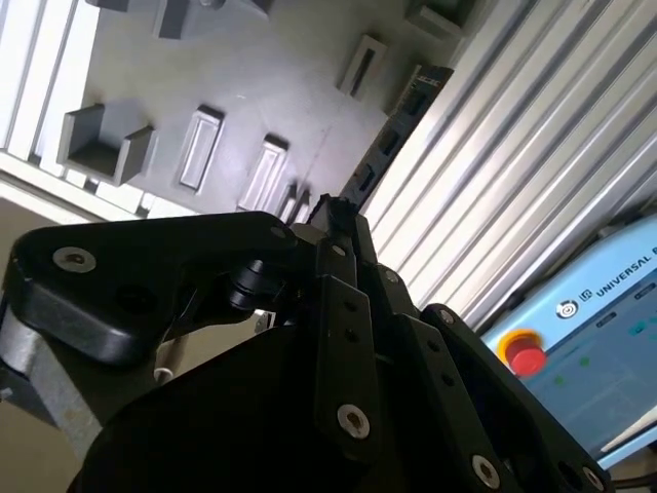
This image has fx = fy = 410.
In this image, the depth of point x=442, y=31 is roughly 224 mm.
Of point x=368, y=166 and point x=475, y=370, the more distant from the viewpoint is point x=368, y=166.
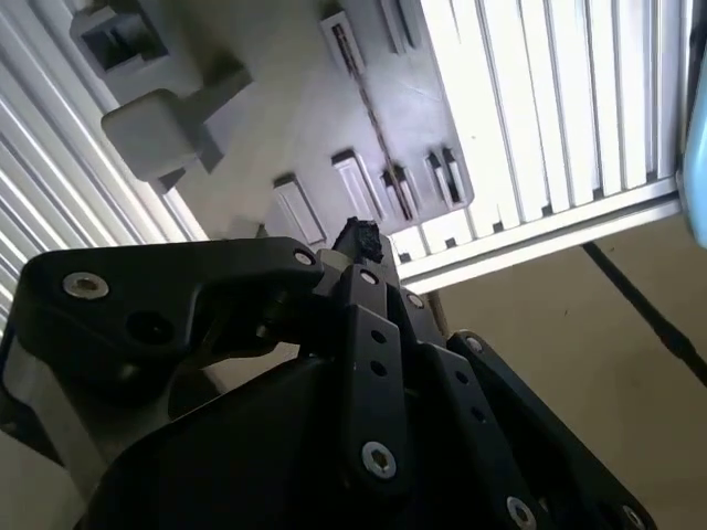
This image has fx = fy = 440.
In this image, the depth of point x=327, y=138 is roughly 304 mm.
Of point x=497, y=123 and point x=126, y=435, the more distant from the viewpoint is point x=497, y=123.
